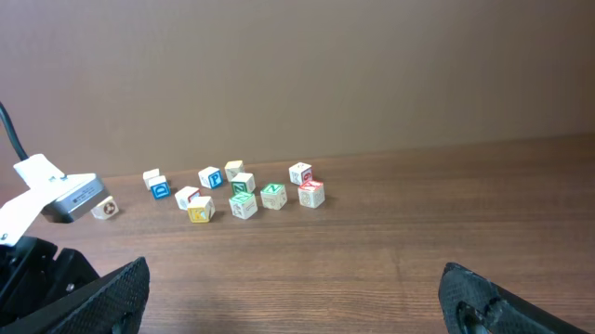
1. how far in front of the tool tip is the large white cube at pixel (x=243, y=182), along the approach
Give it in mm.
387 mm.
2. what sideways move puts the gripper in line with the bird cube at pixel (x=243, y=202), in mm?
80 mm to the left.
3. Would the bird cube at pixel (x=243, y=202) remain out ahead of the end effector after it moves 200 mm forward?
Yes.
